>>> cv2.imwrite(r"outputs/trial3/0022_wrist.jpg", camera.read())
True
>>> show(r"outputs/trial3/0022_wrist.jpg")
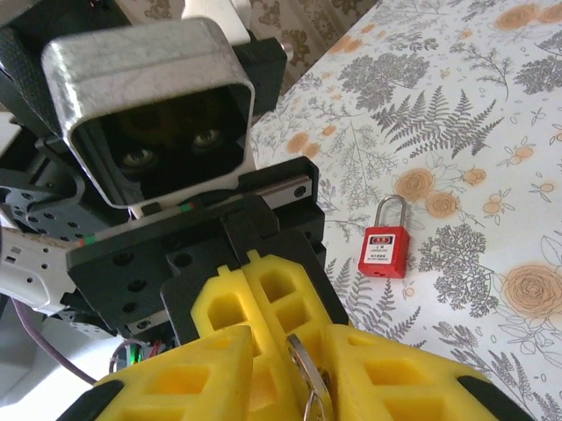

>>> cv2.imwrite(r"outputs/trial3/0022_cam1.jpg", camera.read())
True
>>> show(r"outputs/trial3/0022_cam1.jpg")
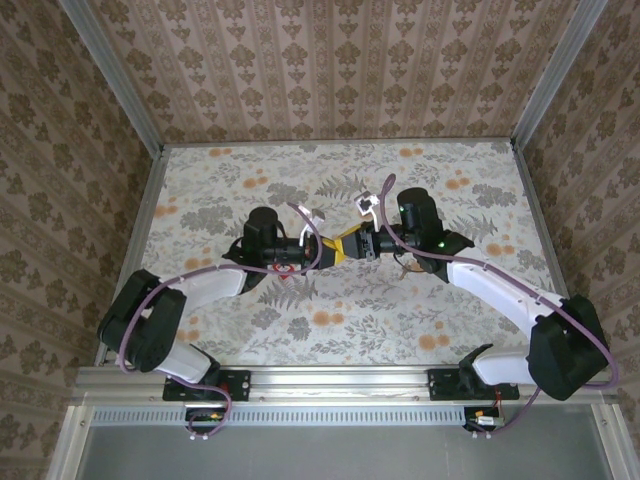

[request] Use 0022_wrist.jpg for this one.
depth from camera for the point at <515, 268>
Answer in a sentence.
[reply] I'd say 26.3 cm.
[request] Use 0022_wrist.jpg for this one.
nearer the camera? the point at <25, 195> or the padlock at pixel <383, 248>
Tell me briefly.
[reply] The point at <25, 195>, I think.
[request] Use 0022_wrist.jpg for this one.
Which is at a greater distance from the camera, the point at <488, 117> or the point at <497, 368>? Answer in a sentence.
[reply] The point at <488, 117>, it's more distant.
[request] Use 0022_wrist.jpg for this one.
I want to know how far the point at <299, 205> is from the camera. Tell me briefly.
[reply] Roughly 15.6 cm from the viewpoint.
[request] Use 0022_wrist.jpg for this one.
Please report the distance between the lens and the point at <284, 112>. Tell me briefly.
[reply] 59.8 cm or so.
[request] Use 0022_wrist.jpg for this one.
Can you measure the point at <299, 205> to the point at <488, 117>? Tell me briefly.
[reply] Just about 29.2 cm.
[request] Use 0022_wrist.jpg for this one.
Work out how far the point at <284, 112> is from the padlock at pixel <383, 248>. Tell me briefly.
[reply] Estimated: 36.0 cm.
